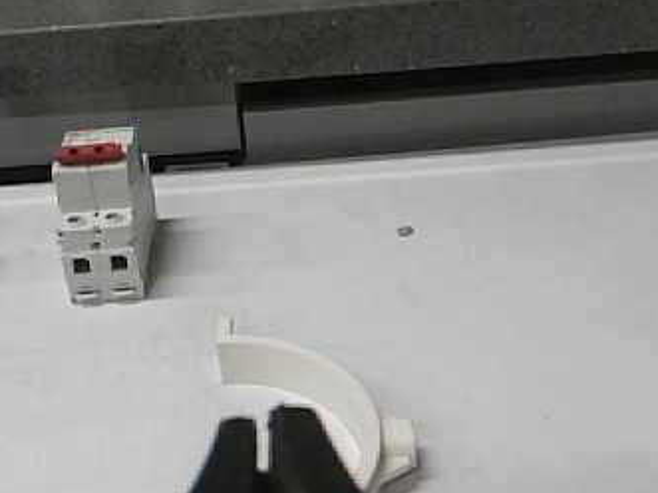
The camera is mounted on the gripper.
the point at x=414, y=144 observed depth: 59 cm
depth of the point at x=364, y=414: 36 cm
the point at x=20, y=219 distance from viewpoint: 54 cm
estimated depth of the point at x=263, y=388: 41 cm
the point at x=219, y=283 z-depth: 48 cm
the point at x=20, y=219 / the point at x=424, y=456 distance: 29 cm
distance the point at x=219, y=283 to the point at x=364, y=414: 14 cm
